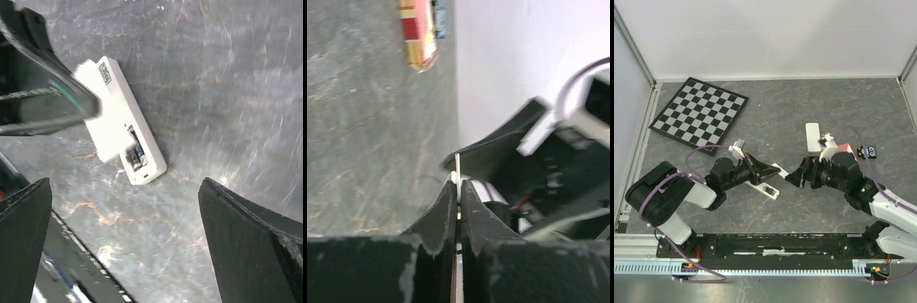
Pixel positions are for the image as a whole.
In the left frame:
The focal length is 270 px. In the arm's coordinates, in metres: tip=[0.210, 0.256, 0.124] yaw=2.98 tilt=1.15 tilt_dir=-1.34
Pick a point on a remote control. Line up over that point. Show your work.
Remote control: at (120, 123)
Going straight down, the gripper lands at: (212, 182)
Gap right in the image ≈ -0.010 m
Gap up in the image ≈ 0.036 m
Image right, in the arm's axes = (cos(yaw), sin(yaw)) = (cos(2.98), sin(2.98)) = (-0.987, 0.161)
Image up, in the arm's axes = (-sin(yaw), cos(yaw)) = (-0.161, -0.987)
Move = gap right × image right + gap up × image up = -0.010 × (-0.987, 0.161) + 0.036 × (-0.161, -0.987) = (0.004, -0.037) m
Goal = tip + move = (0.210, 0.256) + (0.004, -0.037) = (0.214, 0.219) m
Length of the move = √(0.004² + (-0.037)²) = 0.037 m
Lined up before the move (within 0.02 m)? 0.037 ≥ 0.02, so no
